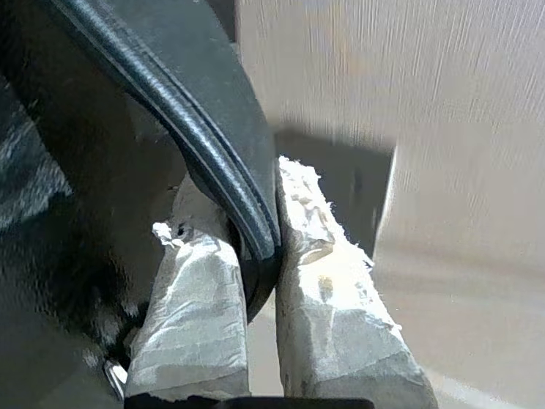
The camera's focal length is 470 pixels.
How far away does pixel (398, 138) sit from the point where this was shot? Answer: 34 cm.
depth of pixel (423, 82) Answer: 30 cm.
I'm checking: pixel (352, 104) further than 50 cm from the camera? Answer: No.
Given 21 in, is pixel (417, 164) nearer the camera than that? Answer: Yes.
